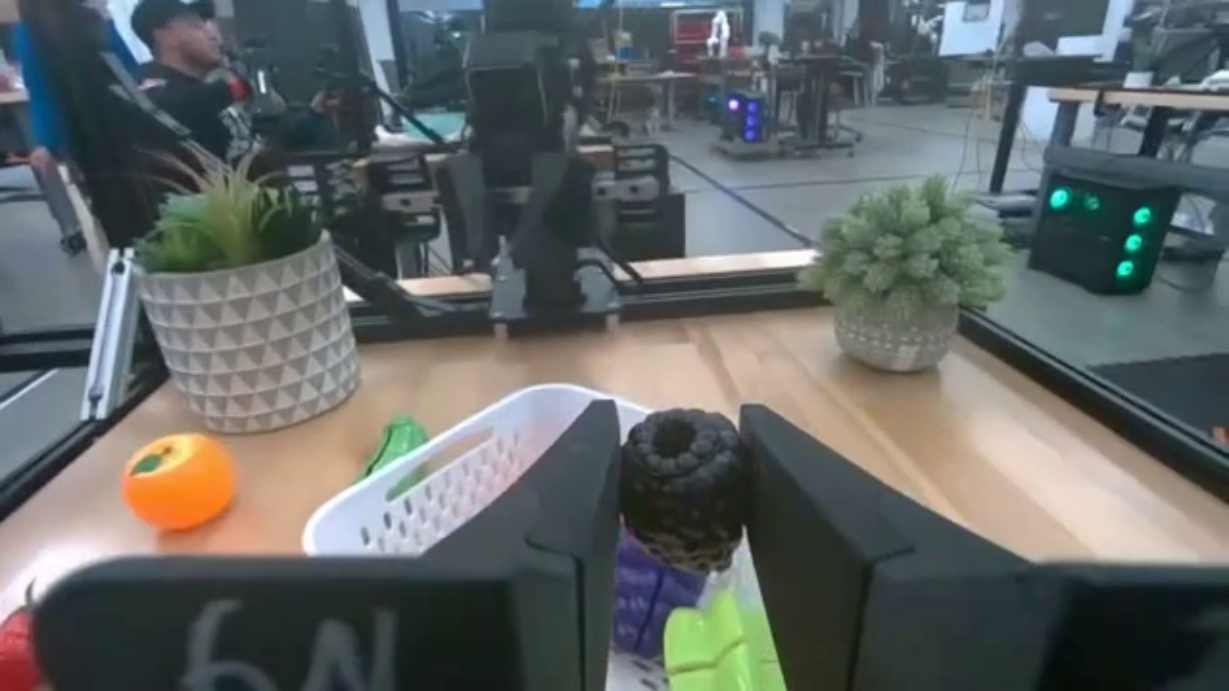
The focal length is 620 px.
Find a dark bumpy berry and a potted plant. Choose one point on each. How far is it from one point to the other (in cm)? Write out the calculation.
Dark bumpy berry: at (684, 488), depth ≈ 8.9 cm
Potted plant: at (911, 256), depth ≈ 45.6 cm
Gap across the image ≈ 22.6 cm
Depth gap = 45.6 − 8.9 = 36.7 cm
Straight-line distance = √(gap across the image² + depth gap²) = √(22.6² + 36.7²) = 43.1 cm
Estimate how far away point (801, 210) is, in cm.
421.3
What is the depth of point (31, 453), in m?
0.447
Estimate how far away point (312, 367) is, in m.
0.466
